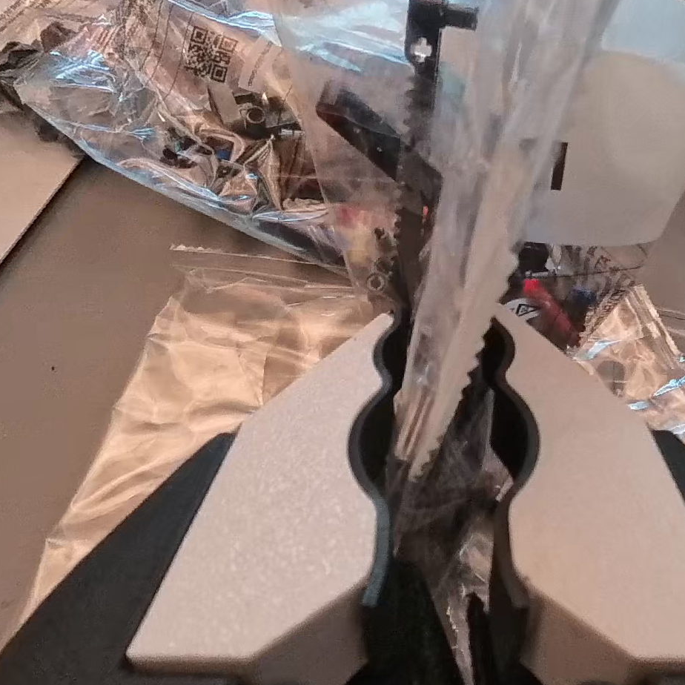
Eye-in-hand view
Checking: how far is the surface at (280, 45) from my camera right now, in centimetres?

~22.6 centimetres

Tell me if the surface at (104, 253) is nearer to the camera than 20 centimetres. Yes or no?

no

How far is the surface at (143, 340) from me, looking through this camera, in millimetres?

~215 millimetres

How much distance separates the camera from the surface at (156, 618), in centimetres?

~7.0 centimetres

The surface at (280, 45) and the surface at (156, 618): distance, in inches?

~8.1 inches

